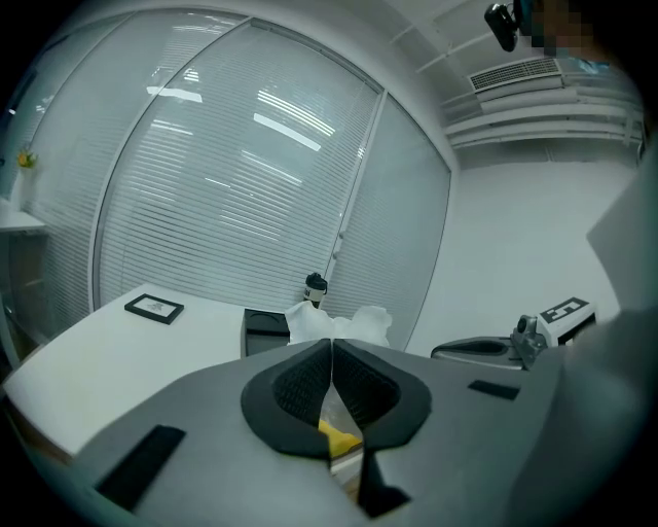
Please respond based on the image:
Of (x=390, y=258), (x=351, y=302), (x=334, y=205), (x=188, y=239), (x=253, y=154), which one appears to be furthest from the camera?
(x=390, y=258)

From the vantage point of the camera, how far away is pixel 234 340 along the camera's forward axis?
1.178ft

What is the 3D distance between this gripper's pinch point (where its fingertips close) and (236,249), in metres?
0.586

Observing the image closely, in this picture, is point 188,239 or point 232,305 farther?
point 232,305

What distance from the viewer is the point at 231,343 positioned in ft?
1.115

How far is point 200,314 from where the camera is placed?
393mm

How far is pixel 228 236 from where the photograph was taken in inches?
20.87

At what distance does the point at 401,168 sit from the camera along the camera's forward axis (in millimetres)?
914

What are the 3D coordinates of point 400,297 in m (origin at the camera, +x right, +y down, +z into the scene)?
(0.528, 0.265, 1.089)

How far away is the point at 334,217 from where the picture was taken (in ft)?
2.425

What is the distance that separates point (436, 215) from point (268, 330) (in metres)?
1.506

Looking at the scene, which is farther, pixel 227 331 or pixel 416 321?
pixel 416 321

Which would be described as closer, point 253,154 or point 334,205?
point 253,154

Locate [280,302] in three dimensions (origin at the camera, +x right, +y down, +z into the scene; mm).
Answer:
(-224, 178, 668)

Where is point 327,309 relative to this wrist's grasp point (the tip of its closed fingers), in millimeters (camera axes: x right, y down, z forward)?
(-21, 192, 684)

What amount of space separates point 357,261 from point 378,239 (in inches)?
7.98

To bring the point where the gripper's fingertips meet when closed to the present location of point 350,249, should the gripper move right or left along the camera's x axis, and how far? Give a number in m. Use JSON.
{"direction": "right", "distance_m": 0.098}

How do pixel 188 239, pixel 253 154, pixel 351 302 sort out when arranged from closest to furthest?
pixel 188 239
pixel 253 154
pixel 351 302

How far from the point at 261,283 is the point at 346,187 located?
0.614 m

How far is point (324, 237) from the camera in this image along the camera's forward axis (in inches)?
28.69

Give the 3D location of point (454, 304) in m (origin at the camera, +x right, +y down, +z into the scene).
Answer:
(1.063, 0.354, 1.089)

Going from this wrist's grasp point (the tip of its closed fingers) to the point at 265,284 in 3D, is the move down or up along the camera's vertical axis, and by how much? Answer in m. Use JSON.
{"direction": "down", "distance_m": 0.040}

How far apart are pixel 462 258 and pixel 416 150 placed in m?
0.993

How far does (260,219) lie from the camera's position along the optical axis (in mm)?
579

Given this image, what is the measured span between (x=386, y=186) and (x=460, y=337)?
1294 mm

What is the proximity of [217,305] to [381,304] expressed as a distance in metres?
0.926

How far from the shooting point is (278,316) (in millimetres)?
427
